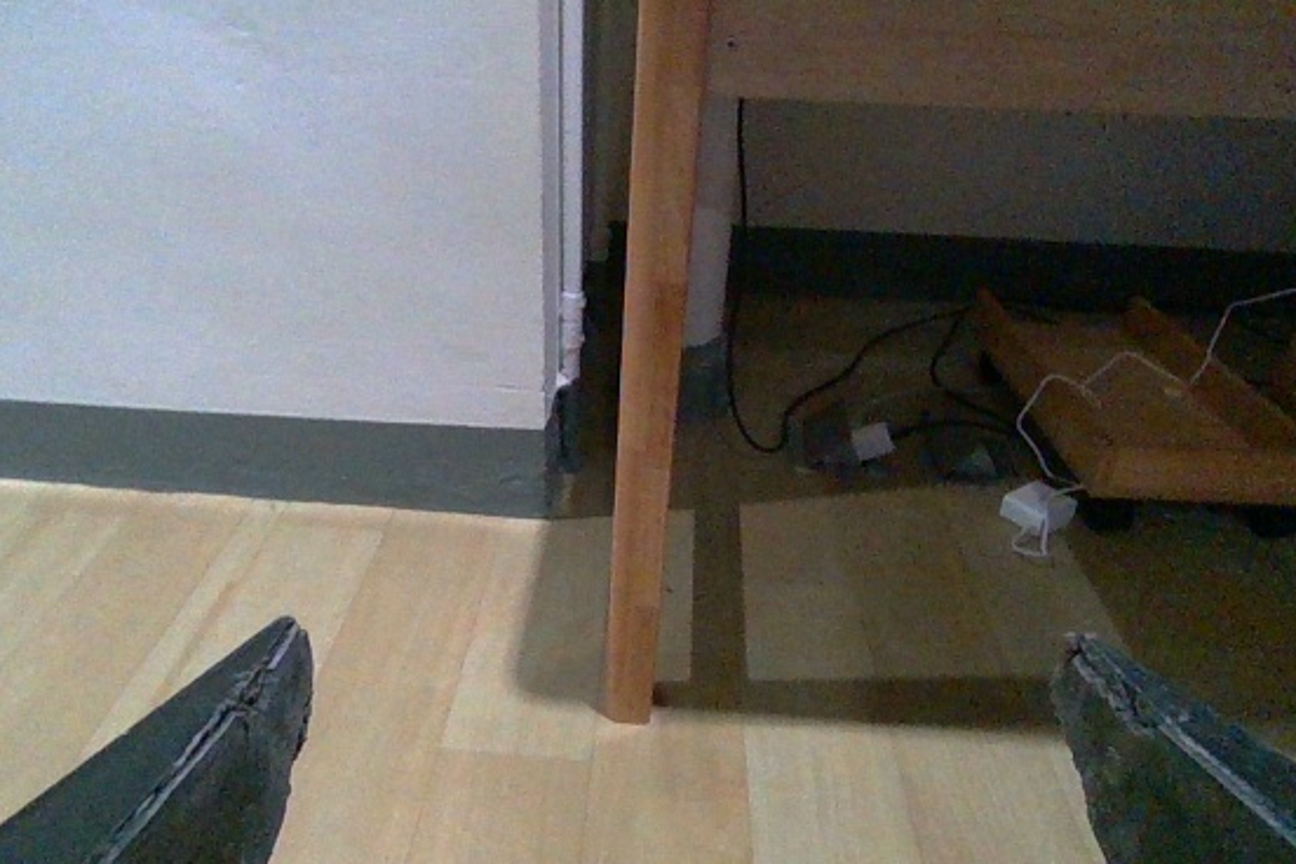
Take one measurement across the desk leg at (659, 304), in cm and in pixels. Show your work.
Physical span ≈ 3.7 cm
Edges: (624, 302), (685, 306)
Apparent span = sqrt((685 - 624)^2 + (306 - 302)^2) = 61 px
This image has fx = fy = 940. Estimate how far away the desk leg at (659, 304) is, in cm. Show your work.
Distance = focal length * physical span / apparent span = 940 * 3.7 / 61 = 57.0 cm
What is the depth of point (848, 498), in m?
1.073
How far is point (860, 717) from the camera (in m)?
0.784
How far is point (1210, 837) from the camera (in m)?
0.079
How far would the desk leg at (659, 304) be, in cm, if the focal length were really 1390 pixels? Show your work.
Distance = focal length * physical span / apparent span = 1390 * 3.7 / 61 = 84.3 cm
